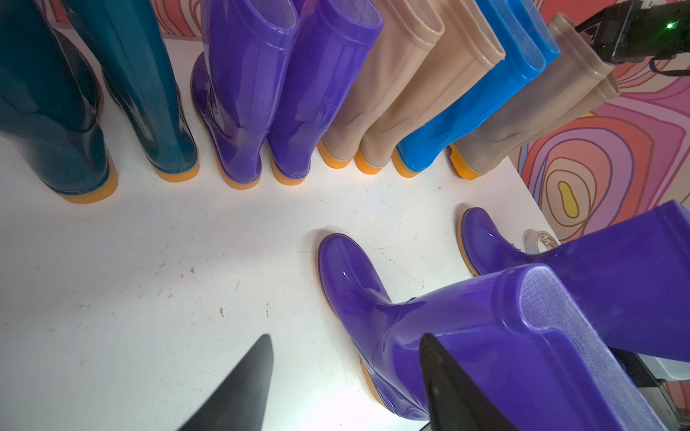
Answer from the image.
Relative to the gripper, the glossy purple rubber boot at [621, 268] is on the right.
Relative to the gripper, the paper-stuffed beige rubber boot at [413, 24] is on the right.
Judging by the wrist camera, the tool tip reaches alignment with the paper-stuffed beige rubber boot at [413, 24] by moving up.
